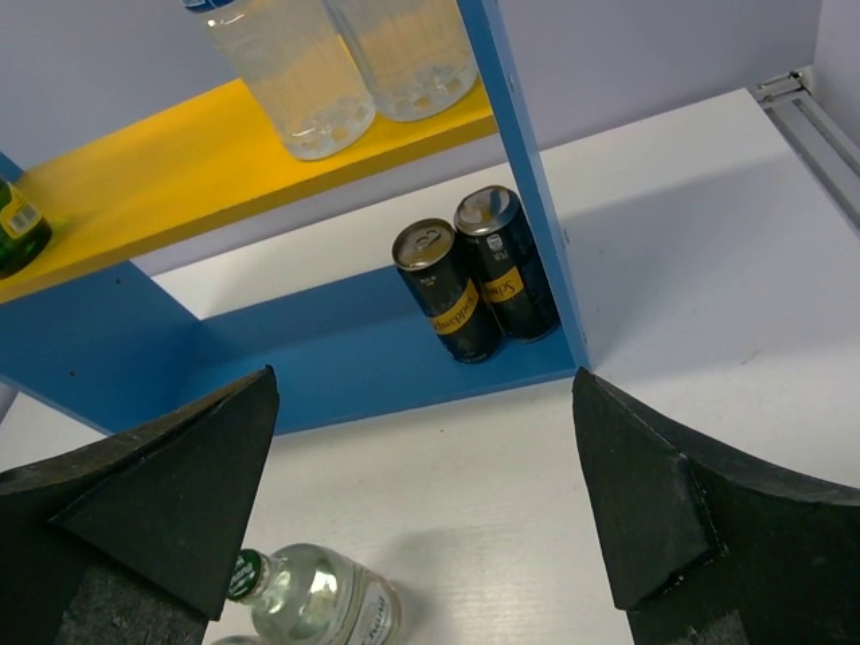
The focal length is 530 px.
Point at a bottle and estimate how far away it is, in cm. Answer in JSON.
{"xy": [282, 46], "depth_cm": 27.3}
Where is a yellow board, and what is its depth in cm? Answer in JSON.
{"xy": [202, 167], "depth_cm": 38.0}
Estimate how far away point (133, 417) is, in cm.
59.0
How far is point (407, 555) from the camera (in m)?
0.44
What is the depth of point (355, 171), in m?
0.31
